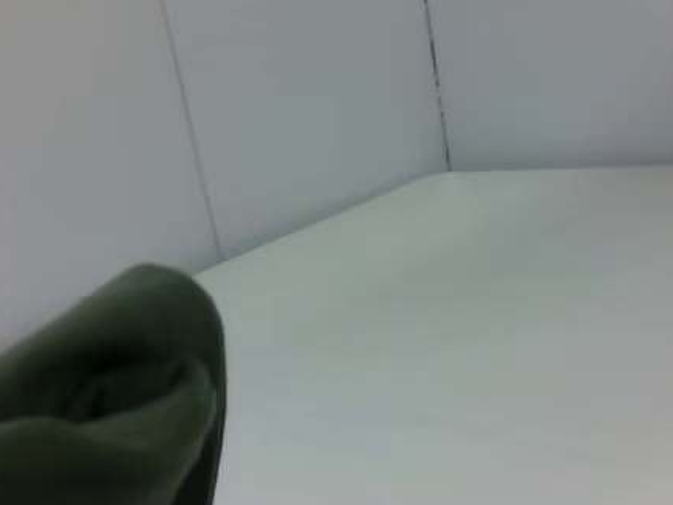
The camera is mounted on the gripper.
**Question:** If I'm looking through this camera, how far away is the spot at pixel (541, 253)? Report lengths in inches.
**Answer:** Roughly 32.0 inches.

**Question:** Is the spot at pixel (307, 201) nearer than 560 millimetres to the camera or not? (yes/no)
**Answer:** No.

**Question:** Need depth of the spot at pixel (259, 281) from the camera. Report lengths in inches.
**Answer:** Roughly 35.7 inches.

